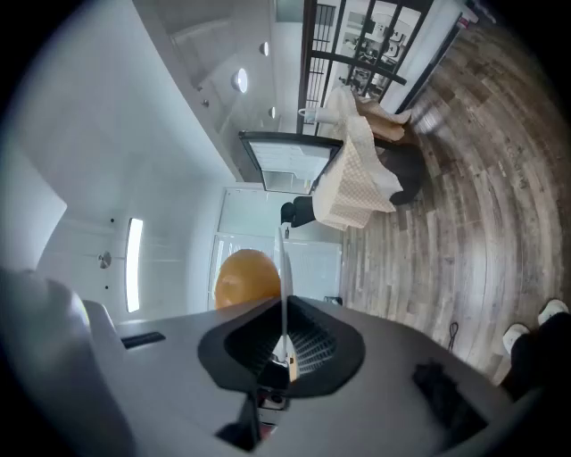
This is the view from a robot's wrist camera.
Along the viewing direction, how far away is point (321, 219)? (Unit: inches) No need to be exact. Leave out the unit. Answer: 36
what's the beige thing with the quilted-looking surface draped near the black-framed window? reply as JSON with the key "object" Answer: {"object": "cloth"}
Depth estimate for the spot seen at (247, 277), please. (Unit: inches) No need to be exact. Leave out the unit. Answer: 4
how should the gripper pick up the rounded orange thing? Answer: Open the jaws wide around its sides and close gently so it doesn't get squashed or roll away.
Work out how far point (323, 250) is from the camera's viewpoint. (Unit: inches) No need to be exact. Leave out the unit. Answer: 92
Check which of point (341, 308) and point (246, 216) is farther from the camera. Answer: point (246, 216)
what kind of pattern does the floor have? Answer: It has a wood-grain plank pattern in brownish grey.
